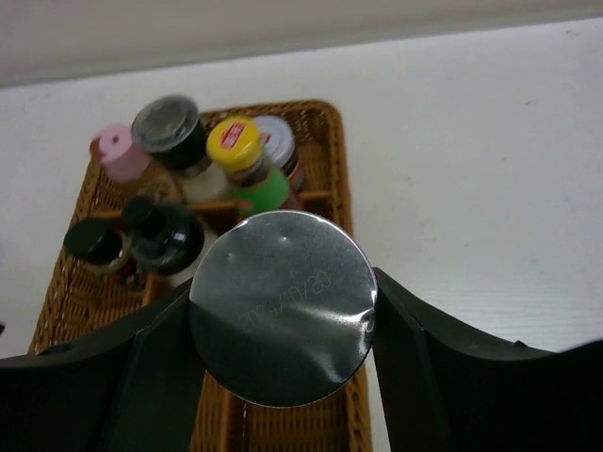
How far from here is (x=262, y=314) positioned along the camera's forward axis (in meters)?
0.108

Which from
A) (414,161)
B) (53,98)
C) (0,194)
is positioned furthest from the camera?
(53,98)

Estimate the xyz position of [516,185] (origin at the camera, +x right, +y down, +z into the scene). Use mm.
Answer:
(225, -46, 387)

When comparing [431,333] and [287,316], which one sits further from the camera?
[287,316]

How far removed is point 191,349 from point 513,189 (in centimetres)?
38.2

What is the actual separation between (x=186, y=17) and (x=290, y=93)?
0.205 metres

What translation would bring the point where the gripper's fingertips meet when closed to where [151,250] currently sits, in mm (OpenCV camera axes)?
(-112, -3, 135)

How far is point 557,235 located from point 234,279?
1.190 feet

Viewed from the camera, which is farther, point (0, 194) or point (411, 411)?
point (0, 194)

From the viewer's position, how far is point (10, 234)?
1.564 ft

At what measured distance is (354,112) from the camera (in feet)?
1.552

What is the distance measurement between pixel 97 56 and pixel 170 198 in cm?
38.3

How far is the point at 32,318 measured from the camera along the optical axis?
412 mm

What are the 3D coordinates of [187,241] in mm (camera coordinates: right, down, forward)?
(-90, 9, 288)

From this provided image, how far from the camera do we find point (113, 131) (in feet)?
1.187

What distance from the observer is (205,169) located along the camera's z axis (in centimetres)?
35.9

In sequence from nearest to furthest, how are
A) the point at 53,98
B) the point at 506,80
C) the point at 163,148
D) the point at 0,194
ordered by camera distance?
the point at 163,148
the point at 506,80
the point at 0,194
the point at 53,98

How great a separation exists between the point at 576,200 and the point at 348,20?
38.3 centimetres

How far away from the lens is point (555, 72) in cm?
44.9

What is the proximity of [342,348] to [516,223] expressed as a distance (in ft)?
1.099

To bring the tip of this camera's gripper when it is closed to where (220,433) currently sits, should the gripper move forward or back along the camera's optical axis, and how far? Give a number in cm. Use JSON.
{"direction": "forward", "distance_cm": 11.7}

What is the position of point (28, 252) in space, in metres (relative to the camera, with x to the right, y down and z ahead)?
(-0.343, 0.029, 0.458)

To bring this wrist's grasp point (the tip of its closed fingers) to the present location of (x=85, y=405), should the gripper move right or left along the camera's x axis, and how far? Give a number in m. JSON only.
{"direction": "left", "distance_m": 0.031}

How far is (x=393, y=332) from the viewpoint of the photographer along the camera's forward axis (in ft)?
0.345

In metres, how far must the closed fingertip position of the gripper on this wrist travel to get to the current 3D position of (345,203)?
0.201

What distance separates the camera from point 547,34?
0.481m

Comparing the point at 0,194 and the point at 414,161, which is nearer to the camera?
the point at 414,161
